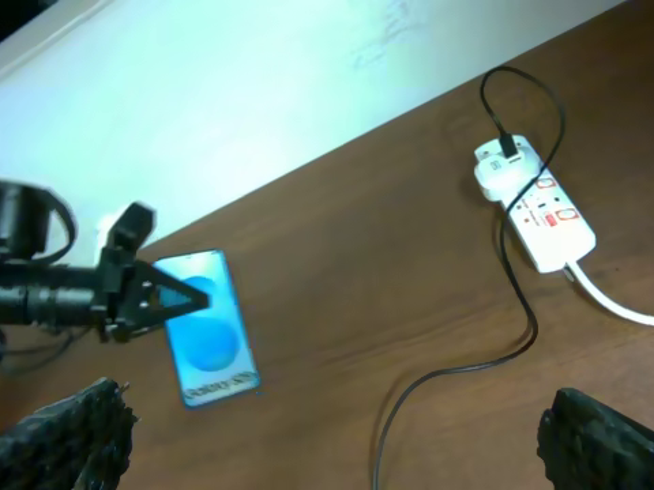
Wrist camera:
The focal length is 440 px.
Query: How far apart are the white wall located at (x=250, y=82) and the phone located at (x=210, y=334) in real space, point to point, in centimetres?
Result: About 41.4 cm
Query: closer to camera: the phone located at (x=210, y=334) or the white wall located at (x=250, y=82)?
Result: The phone
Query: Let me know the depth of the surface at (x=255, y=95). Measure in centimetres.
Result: About 70.4 cm
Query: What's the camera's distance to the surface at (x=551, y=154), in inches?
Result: About 22.0 in
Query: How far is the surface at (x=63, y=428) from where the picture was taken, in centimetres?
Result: About 7.5 cm
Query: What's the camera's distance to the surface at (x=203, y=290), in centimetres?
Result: About 47.6 cm
